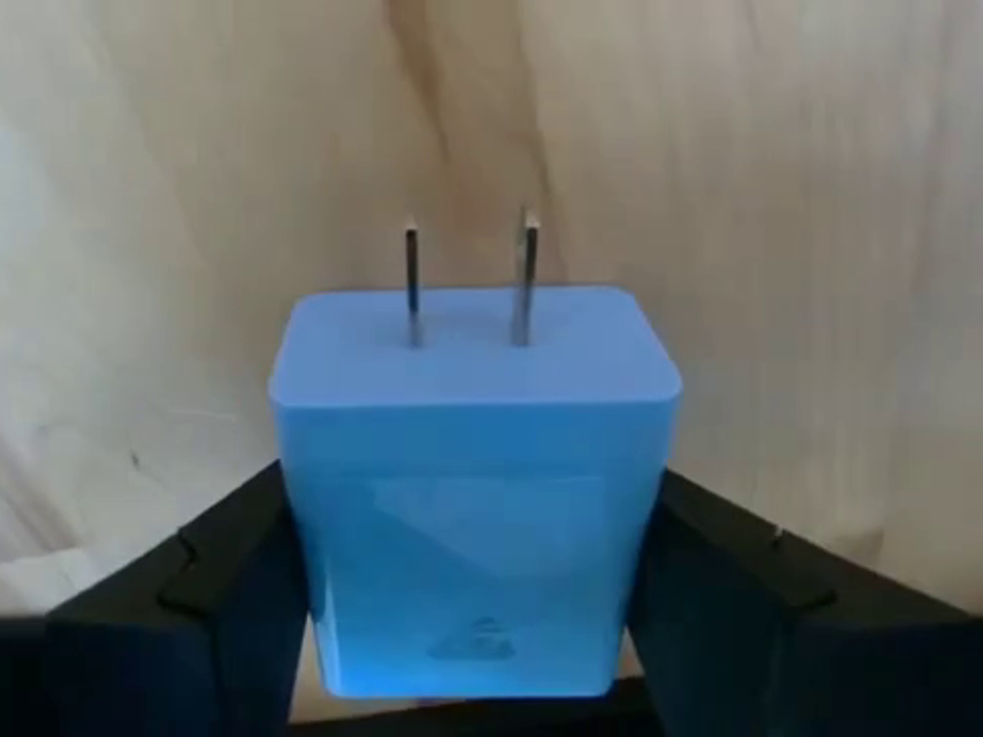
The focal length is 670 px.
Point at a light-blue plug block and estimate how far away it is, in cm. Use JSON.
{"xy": [467, 492], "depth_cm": 7.9}
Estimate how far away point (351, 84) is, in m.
0.080
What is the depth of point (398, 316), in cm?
8.8
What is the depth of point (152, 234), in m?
0.091
